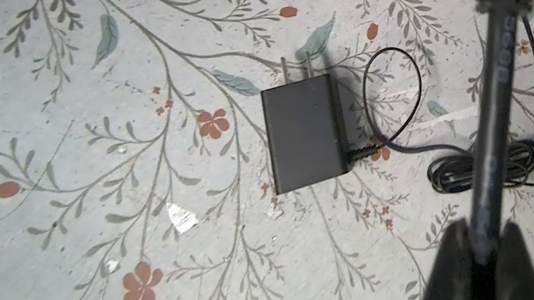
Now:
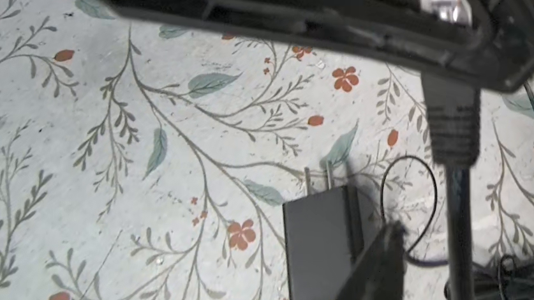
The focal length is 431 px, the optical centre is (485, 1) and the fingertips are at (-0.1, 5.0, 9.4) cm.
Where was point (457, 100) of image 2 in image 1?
out of view
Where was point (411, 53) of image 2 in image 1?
out of view
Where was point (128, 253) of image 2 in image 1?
[84, 142]
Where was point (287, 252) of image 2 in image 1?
[268, 138]
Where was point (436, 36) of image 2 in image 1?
out of view
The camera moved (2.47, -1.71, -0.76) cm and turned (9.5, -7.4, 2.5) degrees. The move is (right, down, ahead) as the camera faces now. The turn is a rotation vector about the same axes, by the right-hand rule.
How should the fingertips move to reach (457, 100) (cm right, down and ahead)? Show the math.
In image 1: out of view, so can't triangulate
Depth by eye ≈ 9.8 cm
Right of the camera ≈ -0.6 cm
Down from the camera ≈ 2.1 cm
Offset = (right, down, depth) - fingertips = (-0.6, 2.1, 9.8) - (-0.1, 5.0, 9.4) = (-0.5, -2.9, 0.4) cm
Between the fingers? no
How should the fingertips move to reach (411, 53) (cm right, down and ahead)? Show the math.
In image 1: out of view, so can't triangulate
Depth by eye ≈ 9.1 cm
Right of the camera = (x - centre x) × depth / focal length = (411 - 485) × 9.1 / 431 = -1.6 cm
Down from the camera = (y - centre y) × depth / focal length = (53 - 1) × 9.1 / 431 = 1.1 cm
Offset = (right, down, depth) - fingertips = (-1.6, 1.1, 9.1) - (-0.1, 5.0, 9.4) = (-1.5, -3.9, -0.3) cm
Between the fingers? no
